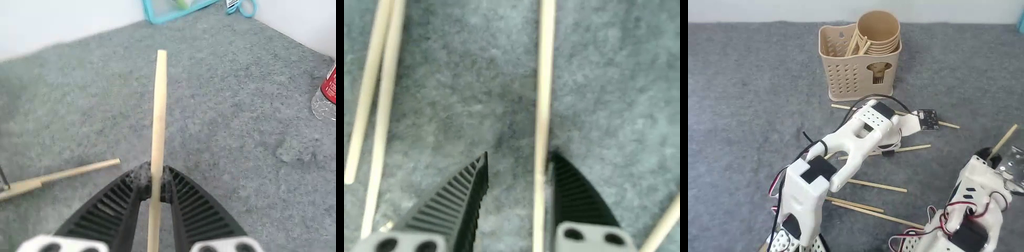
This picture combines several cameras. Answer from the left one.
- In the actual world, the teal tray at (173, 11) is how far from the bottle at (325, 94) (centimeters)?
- approx. 33.7 cm
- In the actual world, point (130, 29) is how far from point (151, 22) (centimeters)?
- approx. 4.7 cm
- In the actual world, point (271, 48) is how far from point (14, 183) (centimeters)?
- approx. 43.7 cm
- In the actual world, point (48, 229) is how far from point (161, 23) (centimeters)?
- approx. 40.8 cm
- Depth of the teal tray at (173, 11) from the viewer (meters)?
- approx. 0.497 m
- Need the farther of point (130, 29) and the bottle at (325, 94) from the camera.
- point (130, 29)
